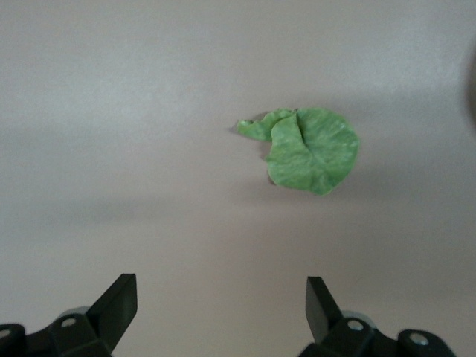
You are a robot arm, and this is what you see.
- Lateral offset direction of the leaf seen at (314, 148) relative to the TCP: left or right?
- Right
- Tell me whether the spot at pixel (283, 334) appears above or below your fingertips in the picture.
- Below
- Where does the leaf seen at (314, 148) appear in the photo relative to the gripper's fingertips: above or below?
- Above
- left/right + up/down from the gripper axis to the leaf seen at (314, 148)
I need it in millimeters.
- Right: 100 mm, up: 86 mm
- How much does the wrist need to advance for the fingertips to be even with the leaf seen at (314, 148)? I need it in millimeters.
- 192 mm
